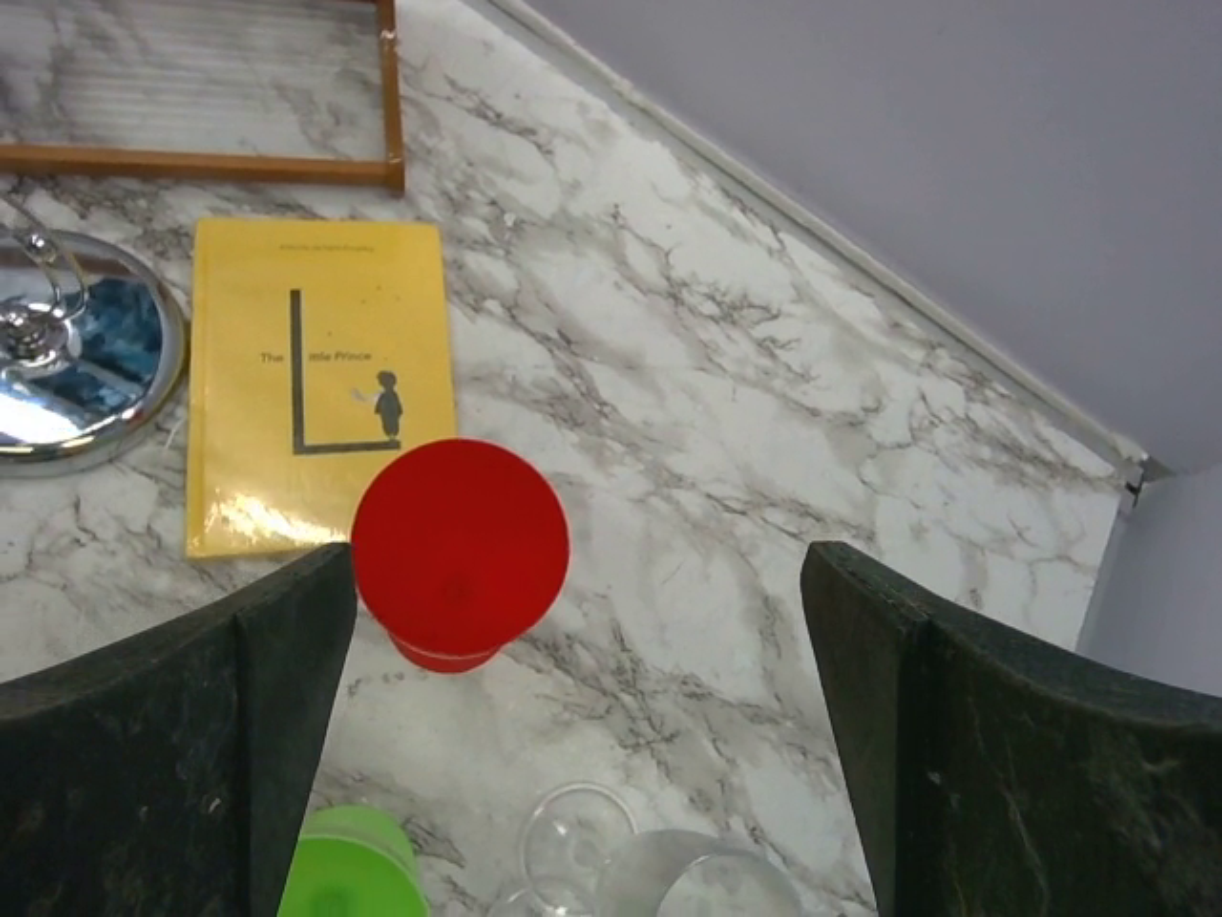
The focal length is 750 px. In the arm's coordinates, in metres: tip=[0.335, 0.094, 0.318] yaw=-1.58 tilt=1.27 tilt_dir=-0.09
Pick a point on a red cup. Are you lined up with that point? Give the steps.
Red cup: at (461, 533)
Spot straight below the gripper: (497, 648)
Error right in the image ~ -0.015 m
Error up in the image ~ 0.042 m
Image right, in the arm's axes = (cos(yaw), sin(yaw)) = (cos(-1.58), sin(-1.58)) = (-0.009, -1.000)
Image up, in the arm's axes = (-sin(yaw), cos(yaw)) = (1.000, -0.009)
Move = error right * image right + error up * image up = -0.015 * (-0.009, -1.000) + 0.042 * (1.000, -0.009) = (0.042, 0.015) m
New position = tip + move = (0.335, 0.094) + (0.042, 0.015) = (0.377, 0.109) m
Distance to move = sqrt(0.042**2 + 0.015**2) = 0.045 m
Lined up (within 0.02 m)? 0.045 >= 0.02, so no
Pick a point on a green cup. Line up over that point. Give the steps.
Green cup: at (354, 864)
Spot straight below the gripper: (497, 648)
Error right in the image ~ -0.043 m
Error up in the image ~ -0.070 m
Image right, in the arm's axes = (cos(yaw), sin(yaw)) = (cos(-1.58), sin(-1.58)) = (-0.009, -1.000)
Image up, in the arm's axes = (-sin(yaw), cos(yaw)) = (1.000, -0.009)
Move = error right * image right + error up * image up = -0.043 * (-0.009, -1.000) + (-0.070) * (1.000, -0.009) = (-0.070, 0.044) m
New position = tip + move = (0.335, 0.094) + (-0.070, 0.044) = (0.265, 0.138) m
Distance to move = sqrt((-0.070)**2 + 0.044**2) = 0.083 m
Lined up before moving (within 0.02 m)? 0.083 >= 0.02, so no
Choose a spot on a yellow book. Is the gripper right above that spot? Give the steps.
Yellow book: at (319, 335)
Spot straight below the gripper: (497, 648)
Error right in the image ~ -0.100 m
Error up in the image ~ 0.203 m
Image right, in the arm's axes = (cos(yaw), sin(yaw)) = (cos(-1.58), sin(-1.58)) = (-0.009, -1.000)
Image up, in the arm's axes = (-sin(yaw), cos(yaw)) = (1.000, -0.009)
Move = error right * image right + error up * image up = -0.100 * (-0.009, -1.000) + 0.203 * (1.000, -0.009) = (0.204, 0.098) m
New position = tip + move = (0.335, 0.094) + (0.204, 0.098) = (0.539, 0.192) m
Distance to move = sqrt(0.204**2 + 0.098**2) = 0.226 m
Lined up (within 0.02 m)? 0.226 >= 0.02, so no
